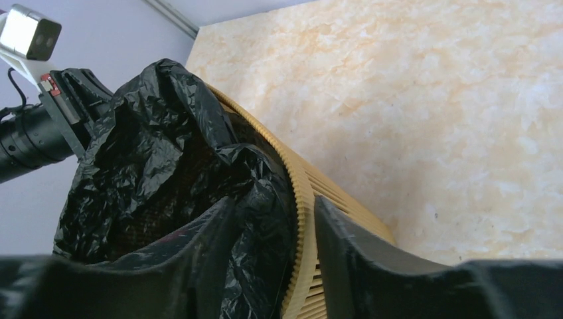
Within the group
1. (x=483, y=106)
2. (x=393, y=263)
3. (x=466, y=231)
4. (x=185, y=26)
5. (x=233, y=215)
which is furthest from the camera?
(x=185, y=26)

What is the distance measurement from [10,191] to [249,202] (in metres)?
0.76

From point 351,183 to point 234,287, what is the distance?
13.07 inches

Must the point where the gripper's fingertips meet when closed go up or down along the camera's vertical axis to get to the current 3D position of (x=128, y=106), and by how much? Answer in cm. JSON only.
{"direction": "up", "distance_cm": 6.6}

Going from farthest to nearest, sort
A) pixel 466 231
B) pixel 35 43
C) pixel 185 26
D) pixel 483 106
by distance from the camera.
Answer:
1. pixel 185 26
2. pixel 483 106
3. pixel 466 231
4. pixel 35 43

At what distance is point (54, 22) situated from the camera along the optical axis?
27.3 cm

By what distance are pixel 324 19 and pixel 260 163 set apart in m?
0.54

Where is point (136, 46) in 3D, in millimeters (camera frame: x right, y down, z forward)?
(-405, -319, 793)

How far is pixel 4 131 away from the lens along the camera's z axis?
27.8 centimetres

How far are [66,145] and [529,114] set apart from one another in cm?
53.2

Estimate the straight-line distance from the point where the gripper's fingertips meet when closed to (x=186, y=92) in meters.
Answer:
0.10

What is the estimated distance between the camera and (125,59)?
0.78 m

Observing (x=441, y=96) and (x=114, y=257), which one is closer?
(x=114, y=257)

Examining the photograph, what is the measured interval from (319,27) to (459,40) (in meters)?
0.27

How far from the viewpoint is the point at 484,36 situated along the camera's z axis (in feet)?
1.34

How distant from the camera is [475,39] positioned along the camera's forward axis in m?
0.41

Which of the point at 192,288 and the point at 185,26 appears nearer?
the point at 192,288

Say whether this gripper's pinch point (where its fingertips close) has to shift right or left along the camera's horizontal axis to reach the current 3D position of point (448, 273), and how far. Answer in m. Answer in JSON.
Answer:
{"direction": "right", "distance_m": 0.027}

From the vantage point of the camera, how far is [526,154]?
0.34 metres

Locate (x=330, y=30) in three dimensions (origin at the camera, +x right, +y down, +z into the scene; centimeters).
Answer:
(9.9, -26.3, 57.4)

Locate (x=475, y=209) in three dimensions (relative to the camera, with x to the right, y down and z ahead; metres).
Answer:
(0.240, 0.060, 0.353)

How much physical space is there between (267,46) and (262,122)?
20.0 centimetres

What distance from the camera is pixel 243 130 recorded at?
182 millimetres

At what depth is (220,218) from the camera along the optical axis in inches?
4.38

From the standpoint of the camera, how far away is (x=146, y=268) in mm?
58

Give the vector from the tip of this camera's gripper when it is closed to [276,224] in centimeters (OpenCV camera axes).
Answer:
(0.1, 1.2, 0.1)
